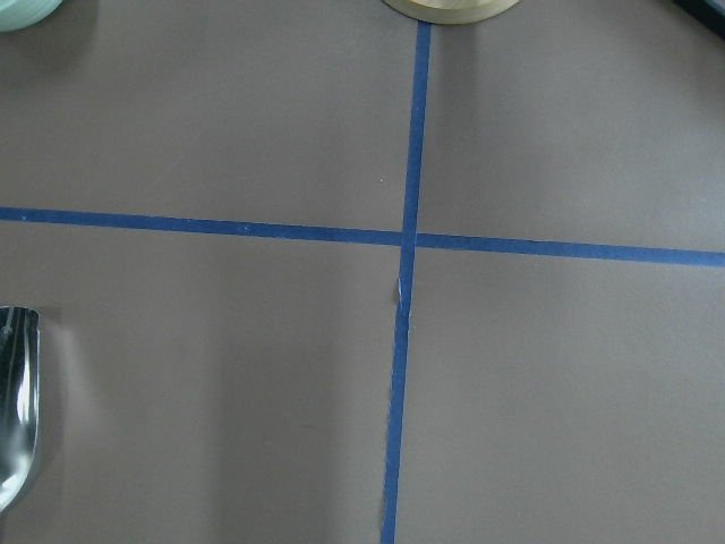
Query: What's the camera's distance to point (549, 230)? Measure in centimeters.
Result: About 36.7 cm.
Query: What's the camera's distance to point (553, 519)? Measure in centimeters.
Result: About 36.1 cm.
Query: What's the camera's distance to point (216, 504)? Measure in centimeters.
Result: About 37.5 cm.
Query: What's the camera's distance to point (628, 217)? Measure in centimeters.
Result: About 36.4 cm.
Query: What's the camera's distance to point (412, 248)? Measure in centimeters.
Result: About 37.2 cm.
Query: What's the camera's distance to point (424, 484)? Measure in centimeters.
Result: About 36.7 cm.
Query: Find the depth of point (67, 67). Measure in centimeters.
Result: Roughly 39.1 cm.
